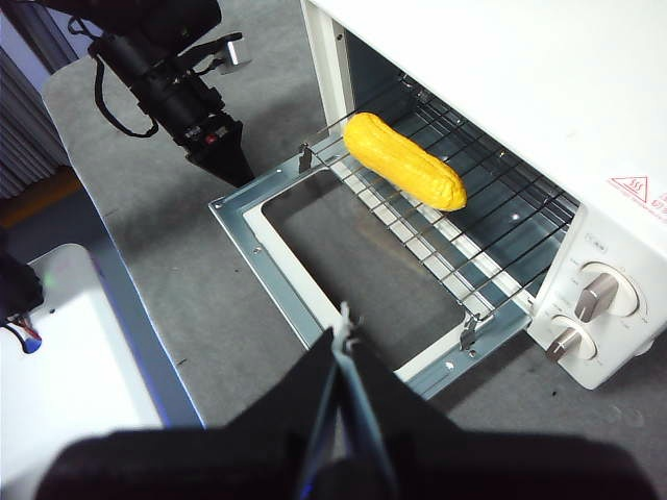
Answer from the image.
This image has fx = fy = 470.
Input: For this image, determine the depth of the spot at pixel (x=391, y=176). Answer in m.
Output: 0.417 meters.
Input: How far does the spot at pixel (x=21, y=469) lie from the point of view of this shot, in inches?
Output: 16.4 inches.
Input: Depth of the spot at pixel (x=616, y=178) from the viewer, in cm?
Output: 24.8 centimeters.
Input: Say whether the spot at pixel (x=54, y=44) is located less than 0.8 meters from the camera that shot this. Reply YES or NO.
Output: NO.
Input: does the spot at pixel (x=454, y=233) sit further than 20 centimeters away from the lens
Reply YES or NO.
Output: YES.
